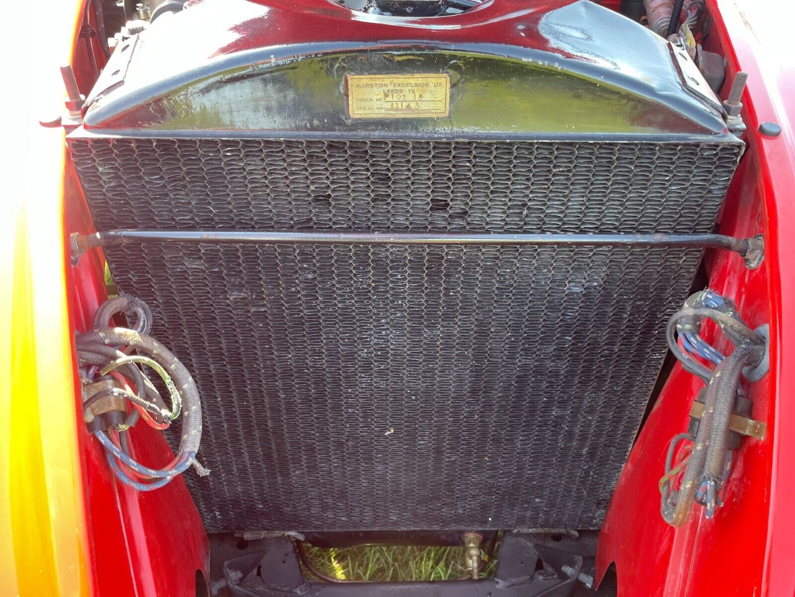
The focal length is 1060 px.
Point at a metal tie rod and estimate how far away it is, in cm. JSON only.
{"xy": [564, 240], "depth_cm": 87.6}
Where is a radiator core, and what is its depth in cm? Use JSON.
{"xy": [409, 318], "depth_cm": 94.6}
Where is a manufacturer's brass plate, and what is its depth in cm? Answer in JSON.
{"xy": [398, 95], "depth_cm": 80.9}
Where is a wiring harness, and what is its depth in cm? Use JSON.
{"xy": [719, 404], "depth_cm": 79.0}
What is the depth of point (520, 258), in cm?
89.9
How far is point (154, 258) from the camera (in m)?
0.89
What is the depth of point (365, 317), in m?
0.94
